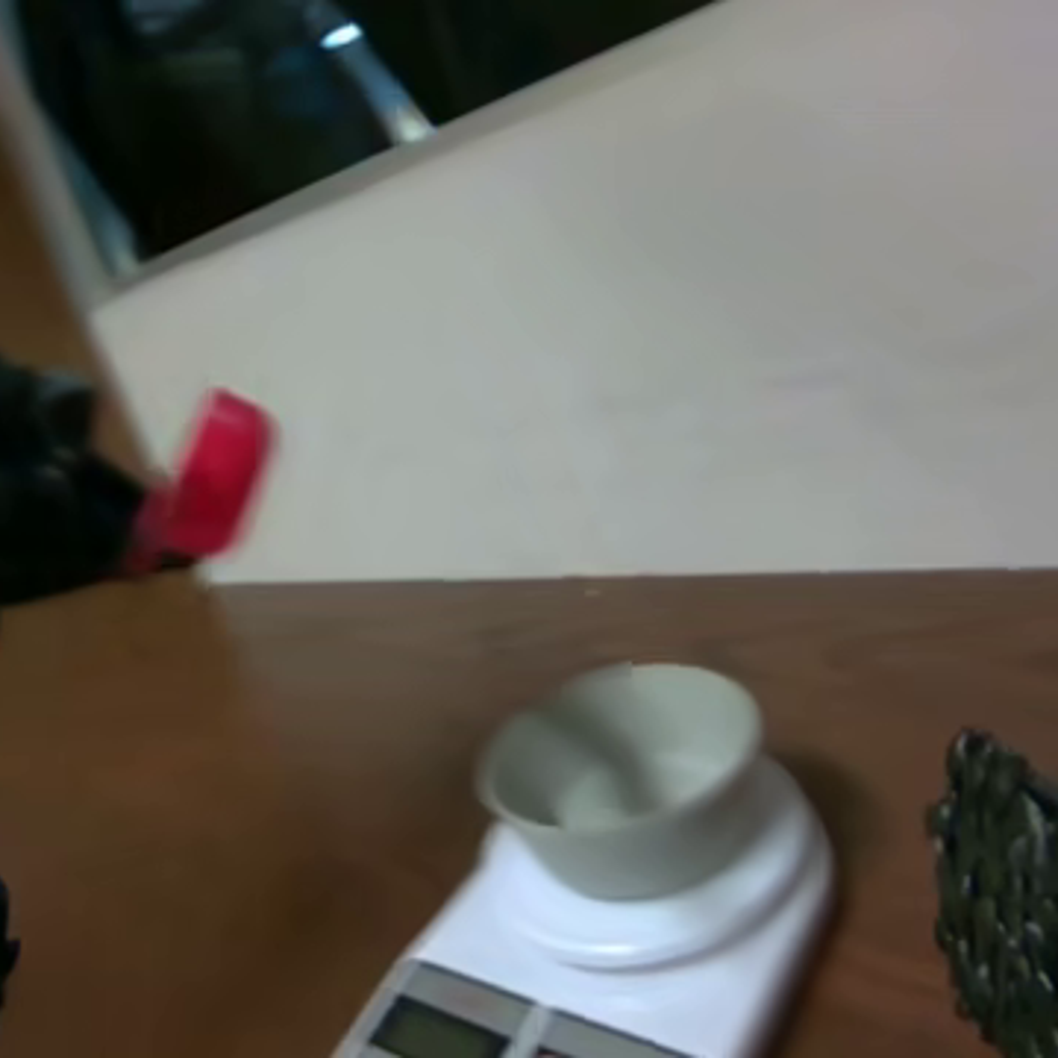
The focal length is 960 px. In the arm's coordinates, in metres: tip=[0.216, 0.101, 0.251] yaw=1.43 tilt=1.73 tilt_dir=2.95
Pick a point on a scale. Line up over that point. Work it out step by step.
Scale: at (545, 971)
Going straight down, the gripper lands: below the image
Gap right in the image: about -0.025 m
Gap up in the image: about 0.247 m
Image right, in the arm's axes = (cos(yaw), sin(yaw)) = (cos(1.43), sin(1.43)) = (0.140, 0.990)
Image up, in the arm's axes = (-sin(yaw), cos(yaw)) = (-0.990, 0.140)
Move = gap right * image right + gap up * image up = -0.025 * (0.140, 0.990) + 0.247 * (-0.990, 0.140) = (-0.248, 0.010) m
Target = tip + move = (0.216, 0.101) + (-0.248, 0.010) = (-0.032, 0.111) m
Length of the move = sqrt((-0.248)^2 + 0.010^2) = 0.248 m
Lined up already (within 0.02 m)? 0.248 >= 0.02, so no
